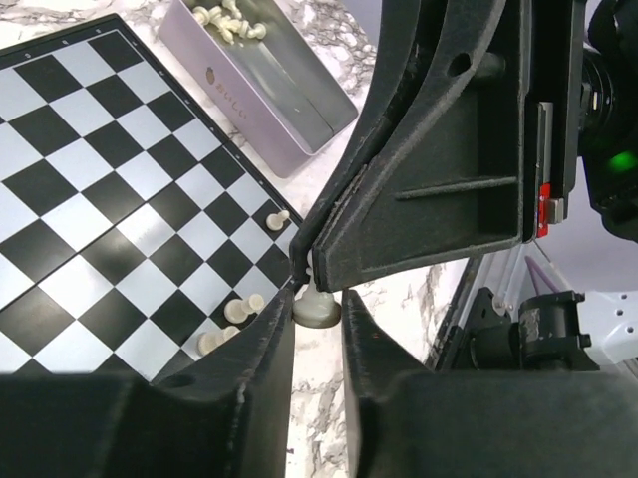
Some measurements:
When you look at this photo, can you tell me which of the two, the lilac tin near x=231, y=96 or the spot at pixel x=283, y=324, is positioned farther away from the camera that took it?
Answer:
lilac tin near x=231, y=96
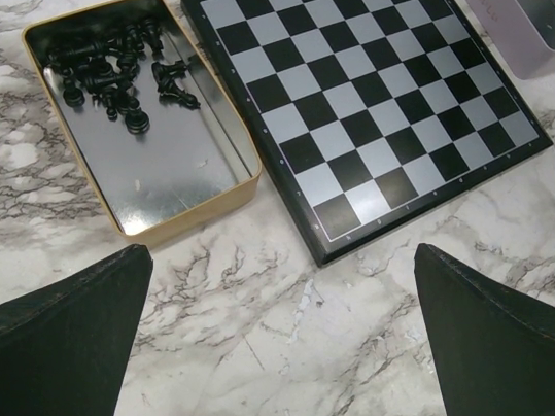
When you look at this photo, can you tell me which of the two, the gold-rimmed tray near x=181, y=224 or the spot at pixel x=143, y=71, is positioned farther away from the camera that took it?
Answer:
spot at pixel x=143, y=71
